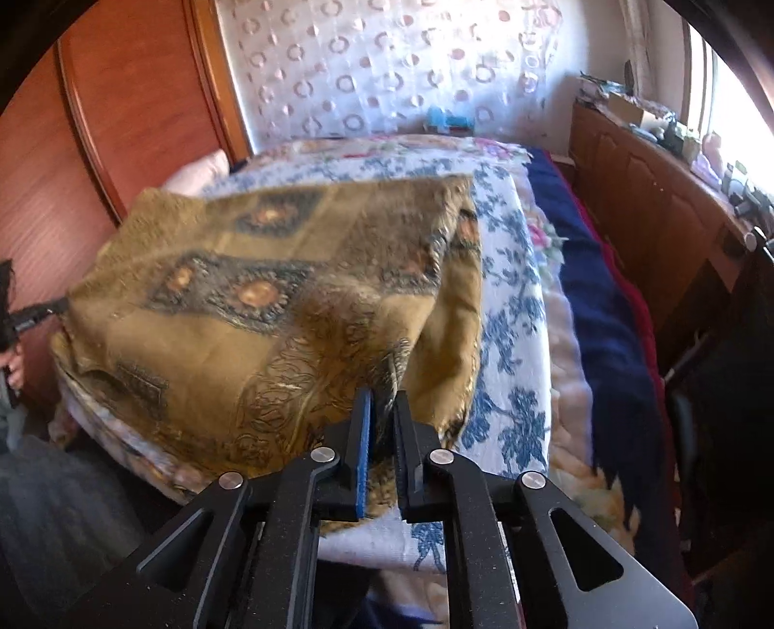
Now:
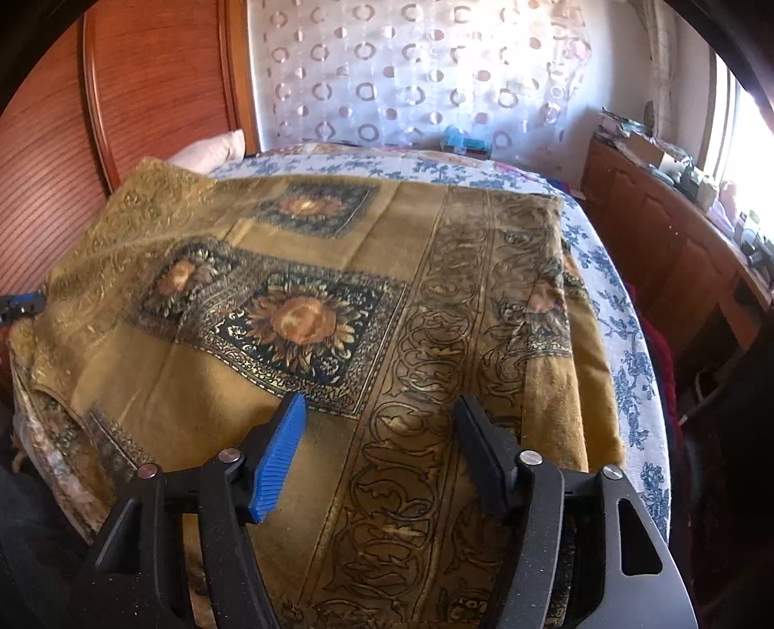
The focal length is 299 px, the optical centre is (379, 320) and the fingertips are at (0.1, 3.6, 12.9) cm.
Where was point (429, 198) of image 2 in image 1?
[360, 195]
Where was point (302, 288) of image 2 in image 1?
[259, 276]
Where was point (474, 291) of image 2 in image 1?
[369, 263]
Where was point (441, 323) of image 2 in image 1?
[340, 284]
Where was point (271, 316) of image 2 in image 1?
[239, 293]
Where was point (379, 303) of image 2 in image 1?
[305, 278]
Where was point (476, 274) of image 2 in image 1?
[373, 250]
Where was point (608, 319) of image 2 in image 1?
[501, 271]
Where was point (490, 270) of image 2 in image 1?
[384, 246]
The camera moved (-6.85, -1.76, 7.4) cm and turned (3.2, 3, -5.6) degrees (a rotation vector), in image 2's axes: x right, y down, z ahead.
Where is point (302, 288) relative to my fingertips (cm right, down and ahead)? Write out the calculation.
Same point in image 1: (259, 276)
Lens distortion: too large to triangulate
Estimated depth ~ 16.6 cm
Right of the camera = (x - centre x) * depth / focal length = (302 - 379) * 16.6 / 299 = -4.3 cm
Down from the camera = (y - centre y) * depth / focal length = (288 - 320) * 16.6 / 299 = -1.8 cm
From the fingertips = (right, down, depth) - fingertips = (-4.3, -1.8, 16.6) - (0.1, 3.6, 12.9) = (-4.4, -5.4, 3.7) cm
Between the fingers? no
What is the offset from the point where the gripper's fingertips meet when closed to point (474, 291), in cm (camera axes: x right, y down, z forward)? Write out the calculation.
Same point in image 1: (369, 263)
Lens distortion: small
Without the rotation = (369, 263) rotated by (-3.2, -3, 5.6) degrees = (358, 279)
Parallax in x = 358 - 474 = -116 px
Pixels from centre = 358 - 379 = -21 px
Depth = (focal length * move right - pixels from centre * move ahead) / parallax = (299 * (-6.85) - (-21) * 7.4) / (-116) = (-2048.15 - (-155.4)) / (-116) = -1892.75 / (-116) = 16.3 cm
Right of the camera ~ 5.4 cm
Down from the camera ~ -1.6 cm
From the fingertips = (right, down, depth) - fingertips = (5.4, -1.6, 16.3) - (0.1, 3.6, 12.9) = (5.3, -5.2, 3.4) cm
Between the fingers? no
